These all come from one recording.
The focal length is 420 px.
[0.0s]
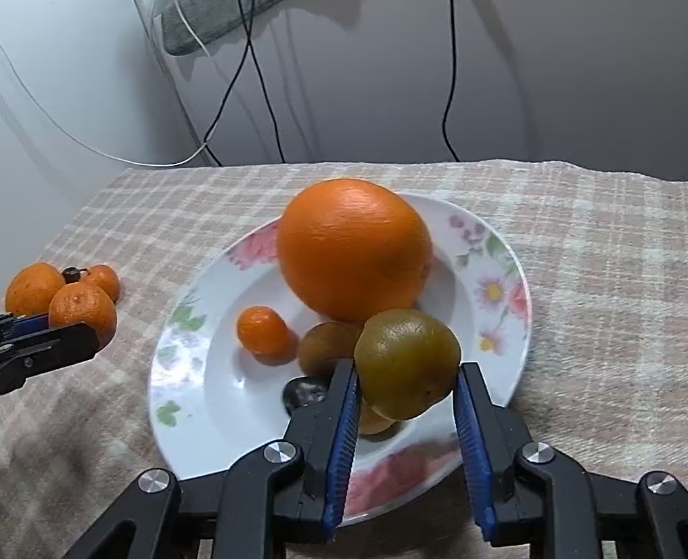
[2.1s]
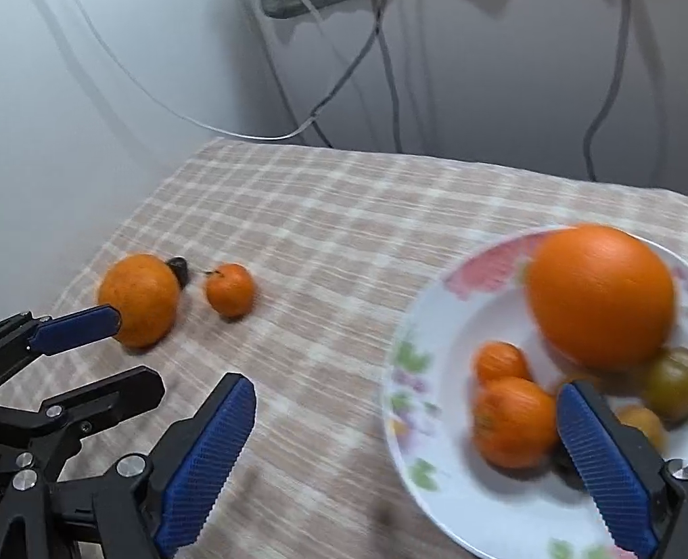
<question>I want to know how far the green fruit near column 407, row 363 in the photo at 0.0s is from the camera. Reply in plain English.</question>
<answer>Roughly 107 mm.</answer>
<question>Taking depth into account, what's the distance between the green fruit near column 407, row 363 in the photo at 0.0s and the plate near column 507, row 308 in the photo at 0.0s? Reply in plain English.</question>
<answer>roughly 68 mm</answer>
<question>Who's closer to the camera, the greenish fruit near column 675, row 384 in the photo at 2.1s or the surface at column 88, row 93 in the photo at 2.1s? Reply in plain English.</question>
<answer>The greenish fruit near column 675, row 384 in the photo at 2.1s is closer to the camera.</answer>
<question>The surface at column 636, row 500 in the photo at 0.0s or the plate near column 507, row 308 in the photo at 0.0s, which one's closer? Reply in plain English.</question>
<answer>The surface at column 636, row 500 in the photo at 0.0s is closer to the camera.</answer>
